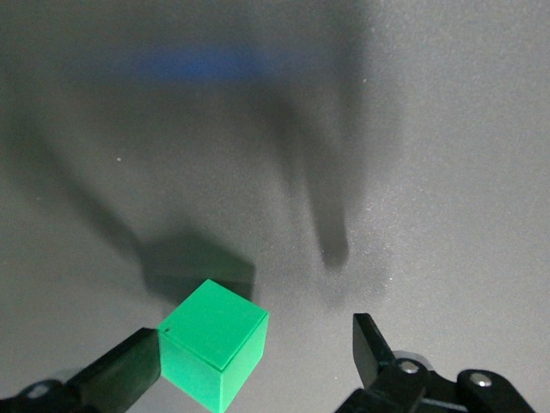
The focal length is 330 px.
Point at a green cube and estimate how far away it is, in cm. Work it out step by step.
Location: (212, 335)
Edges: (179, 387), (240, 296)
Size in pixels = √((240 − 179)² + (387 − 296)²) = 110 px
Real size ≈ 4.6 cm
Depth = focal length × real size ÷ size in pixels = 330 × 4.6 ÷ 110 = 13.8 cm
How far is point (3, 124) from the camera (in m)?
0.113
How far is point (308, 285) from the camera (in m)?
0.159
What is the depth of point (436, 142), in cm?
11.7
